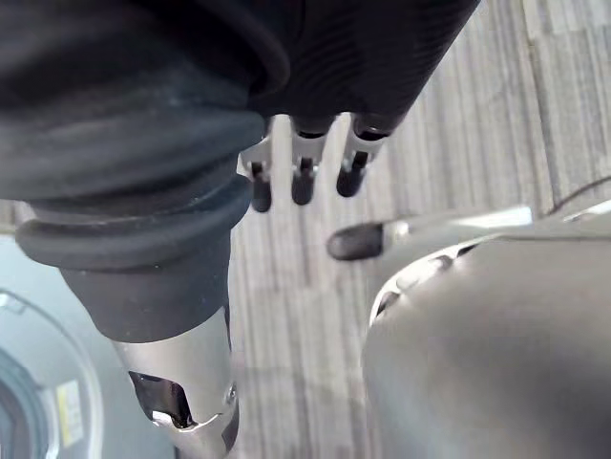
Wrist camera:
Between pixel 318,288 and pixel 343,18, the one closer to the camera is pixel 343,18.
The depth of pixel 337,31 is 2 inches.
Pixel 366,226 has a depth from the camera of 23 inches.
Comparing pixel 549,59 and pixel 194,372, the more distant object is pixel 549,59.
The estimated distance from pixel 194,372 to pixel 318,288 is 21 inches.
